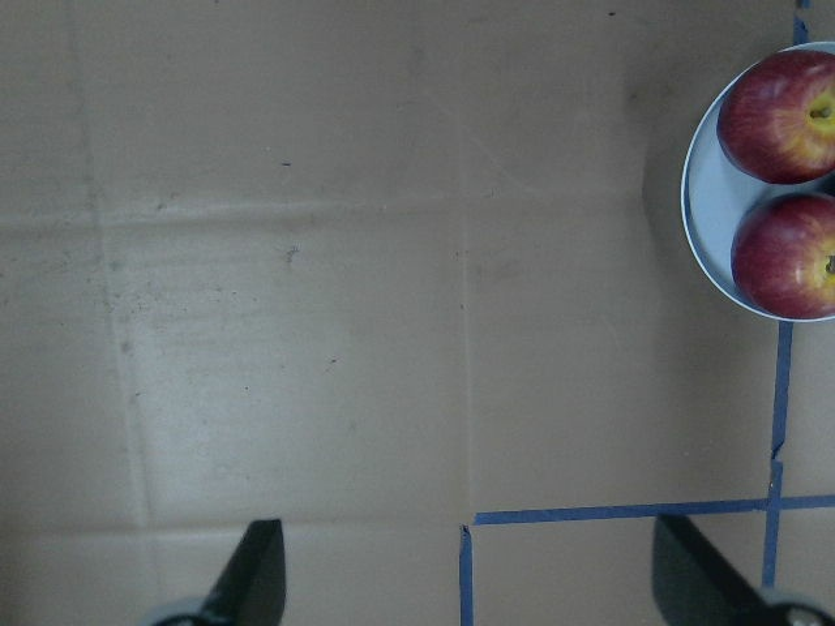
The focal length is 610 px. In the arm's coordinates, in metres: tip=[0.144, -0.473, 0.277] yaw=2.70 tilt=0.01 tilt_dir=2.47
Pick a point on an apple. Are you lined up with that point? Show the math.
Apple: pixel (775, 124)
Where the gripper would land: (435, 354)
Error right in the picture ≈ 0.194 m
Error up in the picture ≈ 0.142 m
Picture right, in the arm's axes = (cos(yaw), sin(yaw)) = (cos(2.70), sin(2.70)) = (-0.904, 0.427)
Picture up, in the arm's axes = (-sin(yaw), cos(yaw)) = (-0.427, -0.904)
Move = error right × picture right + error up × picture up = 0.194 × (-0.904, 0.427) + 0.142 × (-0.427, -0.904) = (-0.236, -0.046) m
New position = tip + move = (0.144, -0.473) + (-0.236, -0.046) = (-0.092, -0.519) m
Length of the move = √((-0.236)² + (-0.046)²) = 0.240 m
Lined up (within 0.02 m)? 0.240 ≥ 0.02, so no
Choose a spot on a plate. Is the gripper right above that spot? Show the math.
Plate: pixel (718, 194)
Where the gripper would land: (435, 354)
Error right in the picture ≈ 0.193 m
Error up in the picture ≈ 0.109 m
Picture right, in the arm's axes = (cos(yaw), sin(yaw)) = (cos(2.70), sin(2.70)) = (-0.904, 0.427)
Picture up, in the arm's axes = (-sin(yaw), cos(yaw)) = (-0.427, -0.904)
Move = error right × picture right + error up × picture up = 0.193 × (-0.904, 0.427) + 0.109 × (-0.427, -0.904) = (-0.221, -0.016) m
New position = tip + move = (0.144, -0.473) + (-0.221, -0.016) = (-0.077, -0.489) m
Length of the move = √((-0.221)² + (-0.016)²) = 0.222 m
Lined up (within 0.02 m)? 0.222 ≥ 0.02, so no
